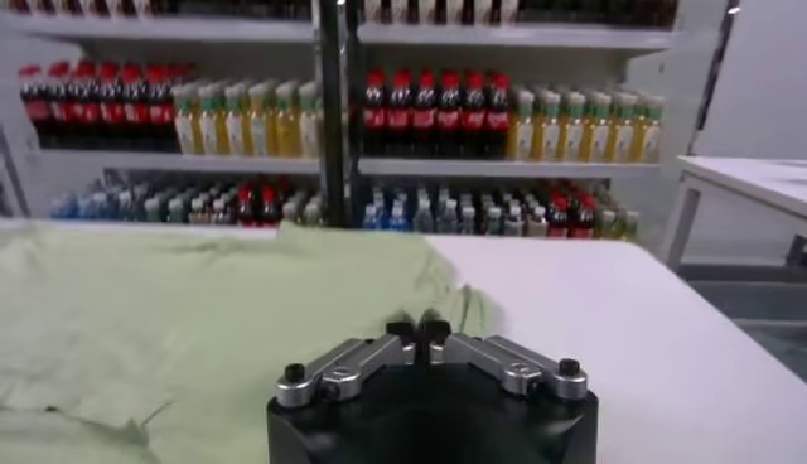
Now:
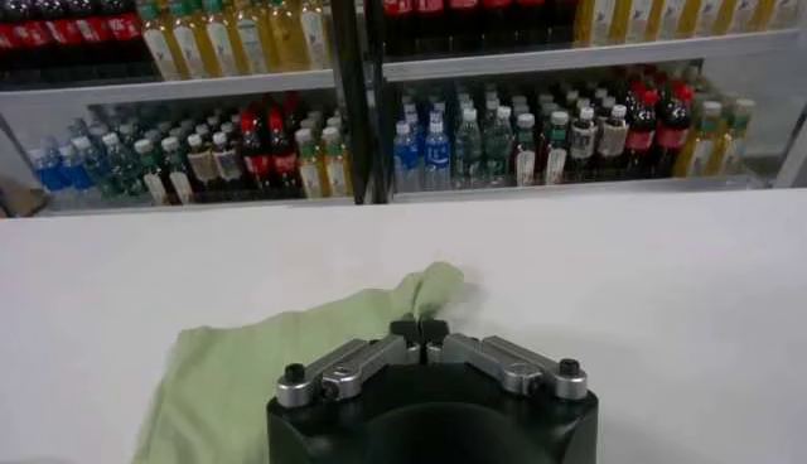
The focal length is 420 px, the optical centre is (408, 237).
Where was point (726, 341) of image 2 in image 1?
[499, 294]
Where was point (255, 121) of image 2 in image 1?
[250, 194]
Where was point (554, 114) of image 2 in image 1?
[490, 209]
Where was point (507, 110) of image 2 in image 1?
[454, 203]
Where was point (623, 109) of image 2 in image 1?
[543, 209]
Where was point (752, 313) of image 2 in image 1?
[517, 286]
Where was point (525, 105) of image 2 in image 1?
[469, 201]
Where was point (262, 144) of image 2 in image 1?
[254, 212]
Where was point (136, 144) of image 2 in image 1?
[146, 202]
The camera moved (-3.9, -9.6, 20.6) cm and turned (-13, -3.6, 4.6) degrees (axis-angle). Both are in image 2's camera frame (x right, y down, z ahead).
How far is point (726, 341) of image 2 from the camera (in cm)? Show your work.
Match in image 1: (499, 294)
Lens distortion: small
Corrected for the turn = (499, 294) rotated by (13, 3.6, -4.6) degrees = (527, 190)
Disparity in x = 527 - 726 = -199 px
Pixels from centre = 527 - 408 = 119 px
Depth = (focal length × move right - pixels from centre × move ahead) / disparity = (420 × (-3.9) - 119 × 20.6) / (-199) = (-1638 - 2451.4) / (-199) = -4089.4 / (-199) = 20.5 cm
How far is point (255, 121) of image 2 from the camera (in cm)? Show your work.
Match in image 1: (250, 194)
Lens distortion: small
Corrected for the turn = (250, 194) rotated by (13, 3.6, -4.6) degrees = (266, 108)
Disparity in y = 108 - 121 = -13 px
Pixels from centre = 108 - 237 = -129 px
Depth = (focal length × move down - pixels from centre × move ahead) / disparity = (420 × (-9.6) - (-129) × 20.6) / (-13) = (-4032 - (-2657.4)) / (-13) = -1374.6 / (-13) = 105.7 cm
